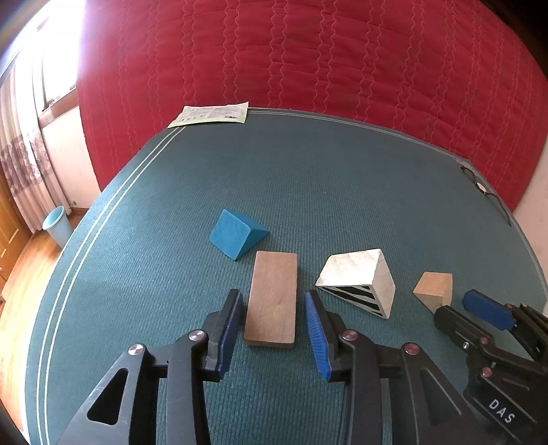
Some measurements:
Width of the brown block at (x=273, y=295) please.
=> 2.6 centimetres
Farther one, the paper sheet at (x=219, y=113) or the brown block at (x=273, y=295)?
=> The paper sheet
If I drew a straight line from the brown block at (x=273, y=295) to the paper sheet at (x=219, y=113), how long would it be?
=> 36.6 centimetres
